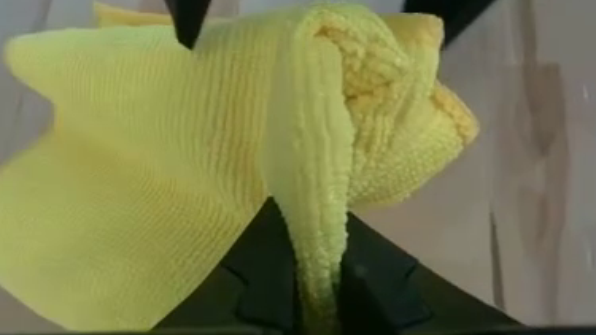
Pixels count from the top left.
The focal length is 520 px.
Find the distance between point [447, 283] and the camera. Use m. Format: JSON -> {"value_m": 0.073}
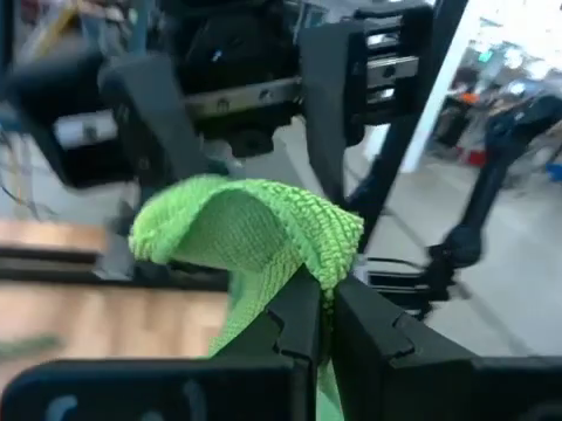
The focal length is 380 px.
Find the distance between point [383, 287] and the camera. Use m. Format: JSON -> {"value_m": 0.788}
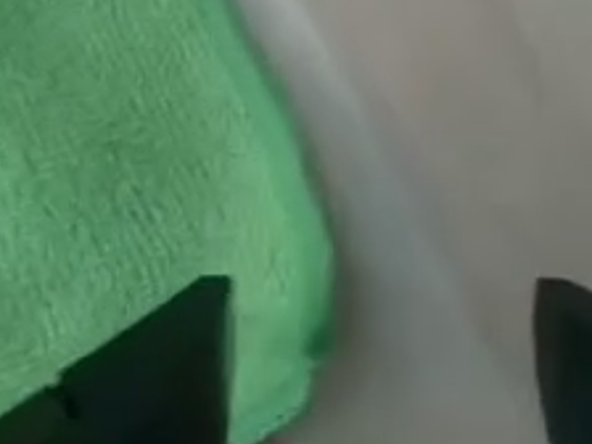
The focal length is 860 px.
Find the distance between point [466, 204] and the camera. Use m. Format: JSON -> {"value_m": 0.132}
